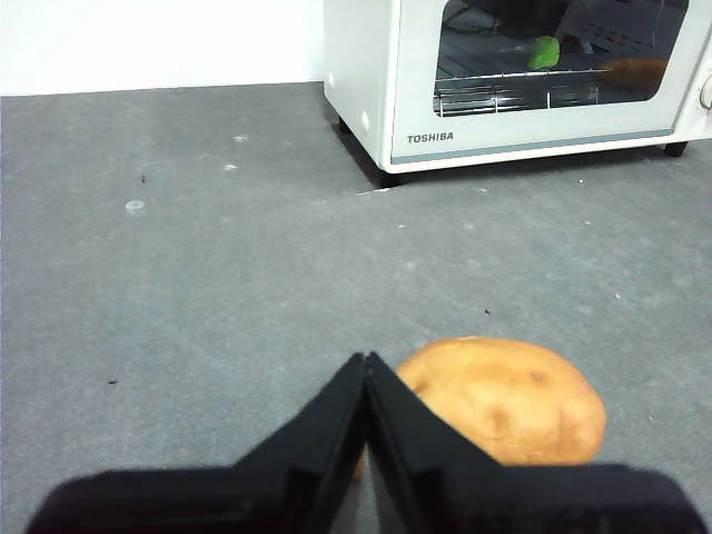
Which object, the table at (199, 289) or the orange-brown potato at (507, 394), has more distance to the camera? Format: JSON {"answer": "table"}
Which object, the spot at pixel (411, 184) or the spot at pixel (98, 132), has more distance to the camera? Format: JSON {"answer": "spot at pixel (98, 132)"}
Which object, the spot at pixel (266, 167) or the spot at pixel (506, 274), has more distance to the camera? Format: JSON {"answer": "spot at pixel (266, 167)"}
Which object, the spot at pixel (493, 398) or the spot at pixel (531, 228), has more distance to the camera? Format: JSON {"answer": "spot at pixel (531, 228)"}
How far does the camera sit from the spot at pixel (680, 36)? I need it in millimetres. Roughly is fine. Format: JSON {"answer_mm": 435}
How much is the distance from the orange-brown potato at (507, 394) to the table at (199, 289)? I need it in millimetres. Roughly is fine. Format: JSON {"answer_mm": 216}
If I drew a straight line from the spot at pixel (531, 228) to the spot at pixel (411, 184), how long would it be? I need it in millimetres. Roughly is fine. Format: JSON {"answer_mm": 117}
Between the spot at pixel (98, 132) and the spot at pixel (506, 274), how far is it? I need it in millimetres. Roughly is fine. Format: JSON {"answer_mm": 453}
